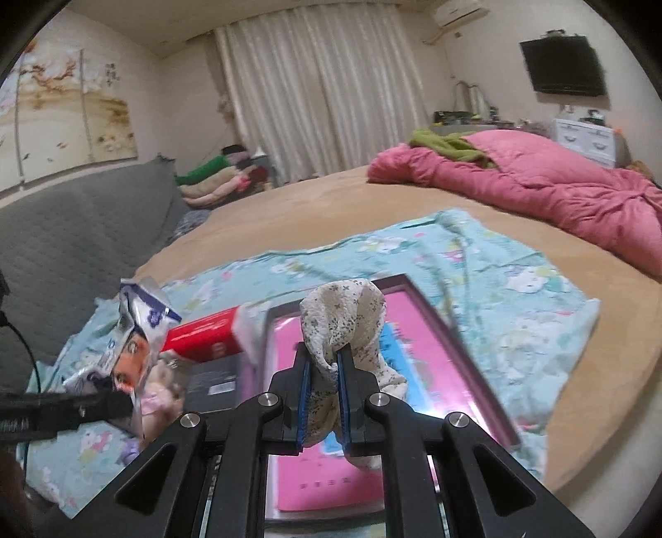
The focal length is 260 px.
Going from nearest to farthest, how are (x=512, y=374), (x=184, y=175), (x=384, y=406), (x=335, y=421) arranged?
1. (x=384, y=406)
2. (x=335, y=421)
3. (x=512, y=374)
4. (x=184, y=175)

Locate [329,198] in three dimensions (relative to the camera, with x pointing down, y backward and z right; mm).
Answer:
(-363, -1060, 11)

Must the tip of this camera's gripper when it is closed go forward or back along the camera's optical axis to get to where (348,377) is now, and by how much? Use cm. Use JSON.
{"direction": "back", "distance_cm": 3.7}

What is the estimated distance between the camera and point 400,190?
0.942 meters

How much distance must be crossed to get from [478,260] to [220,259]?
2.278ft

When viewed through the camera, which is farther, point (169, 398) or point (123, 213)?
point (123, 213)

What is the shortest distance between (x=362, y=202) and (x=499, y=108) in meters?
2.443

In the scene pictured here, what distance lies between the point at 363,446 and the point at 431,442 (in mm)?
21

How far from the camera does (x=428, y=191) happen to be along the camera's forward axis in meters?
0.849

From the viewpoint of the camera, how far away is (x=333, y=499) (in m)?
0.161

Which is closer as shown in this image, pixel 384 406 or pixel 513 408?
pixel 384 406

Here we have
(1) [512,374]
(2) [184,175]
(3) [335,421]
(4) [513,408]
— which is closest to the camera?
(3) [335,421]

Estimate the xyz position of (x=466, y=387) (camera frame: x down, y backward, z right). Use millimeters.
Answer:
(110, -225, 147)

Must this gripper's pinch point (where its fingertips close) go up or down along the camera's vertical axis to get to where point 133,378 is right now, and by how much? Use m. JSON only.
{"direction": "down", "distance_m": 0.027}

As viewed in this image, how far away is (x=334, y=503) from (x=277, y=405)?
0.171 m

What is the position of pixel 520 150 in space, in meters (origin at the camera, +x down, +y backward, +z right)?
(-0.492, -0.641, 0.716)

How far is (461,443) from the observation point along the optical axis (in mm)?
55

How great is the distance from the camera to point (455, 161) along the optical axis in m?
0.833

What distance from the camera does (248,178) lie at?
75.73 inches

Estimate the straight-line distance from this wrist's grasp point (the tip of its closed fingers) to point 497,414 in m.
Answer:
0.178

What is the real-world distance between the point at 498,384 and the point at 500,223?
47.9cm

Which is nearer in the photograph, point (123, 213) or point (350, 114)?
point (123, 213)

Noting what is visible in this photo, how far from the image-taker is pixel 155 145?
169.8 centimetres

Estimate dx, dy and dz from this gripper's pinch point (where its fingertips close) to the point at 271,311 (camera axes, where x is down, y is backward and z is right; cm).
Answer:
(0.7, -26.2, -8.7)

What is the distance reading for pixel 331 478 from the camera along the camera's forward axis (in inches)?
7.11

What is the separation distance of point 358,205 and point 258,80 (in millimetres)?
2430

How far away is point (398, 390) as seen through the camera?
126 millimetres
